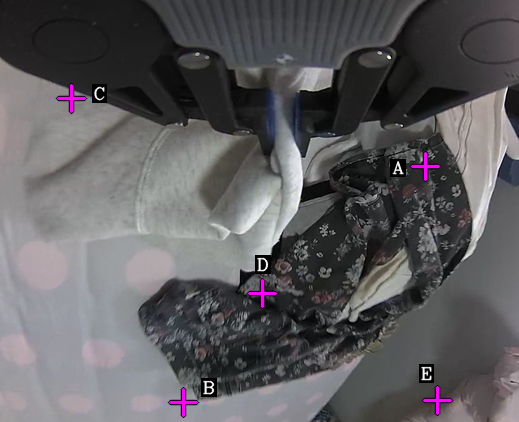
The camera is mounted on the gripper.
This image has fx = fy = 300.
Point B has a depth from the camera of 55.1 cm.
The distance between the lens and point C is 24.5 cm.
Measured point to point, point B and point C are 60.1 cm apart.
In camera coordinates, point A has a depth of 34.7 cm.
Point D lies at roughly 45.6 cm from the camera.
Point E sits 111.4 cm from the camera.
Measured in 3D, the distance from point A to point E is 142.6 cm.
